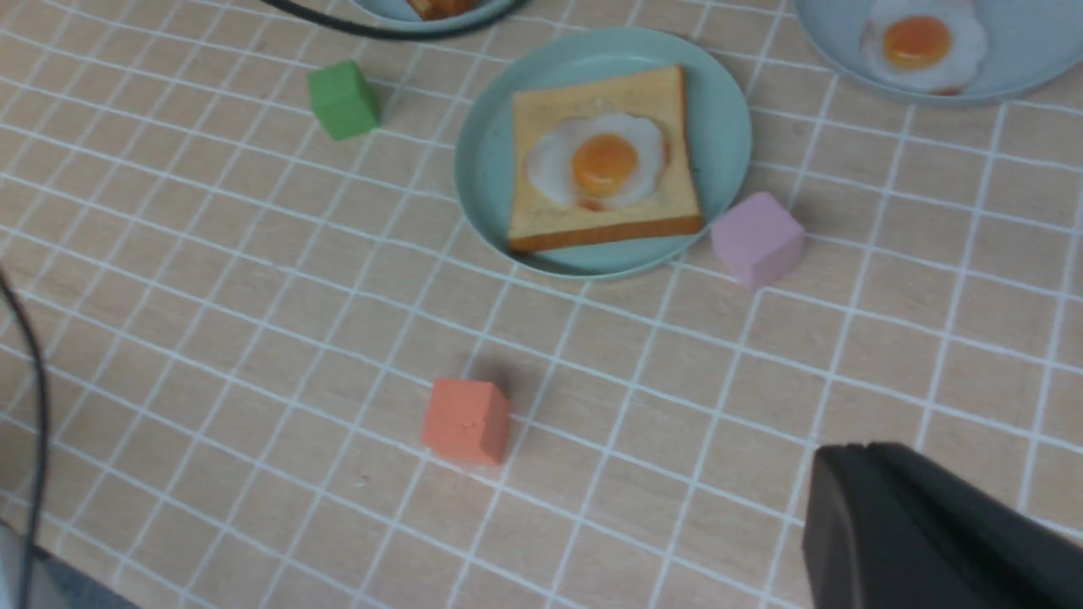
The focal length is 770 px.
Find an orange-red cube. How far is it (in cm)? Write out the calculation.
Pixel: (467, 422)
Opposite edges: (425, 416), (509, 427)
Size in the image = sqrt((509 - 425)^2 + (427 - 416)^2) = 85 px
Actual size: about 4.8 cm
Distance from the camera = focal length * actual size / size in the image = 770 * 4.8 / 85 = 43.5 cm
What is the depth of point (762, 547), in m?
0.379
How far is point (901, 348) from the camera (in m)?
0.404
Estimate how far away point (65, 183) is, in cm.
61.1
